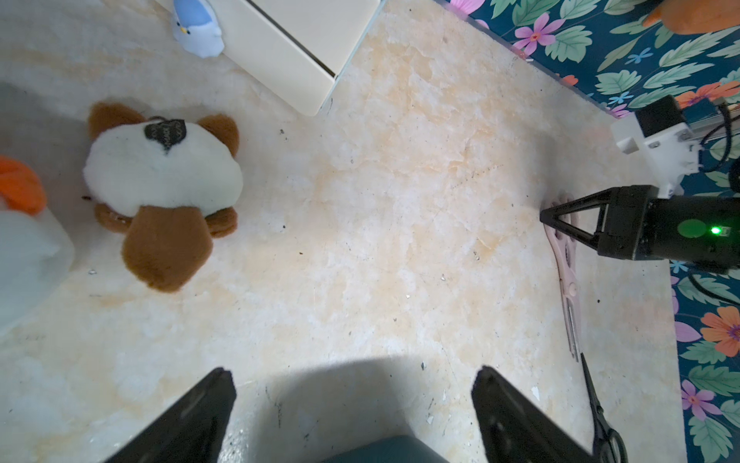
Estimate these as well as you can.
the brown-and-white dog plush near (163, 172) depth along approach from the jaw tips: 7.2cm
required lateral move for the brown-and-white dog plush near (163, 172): Left
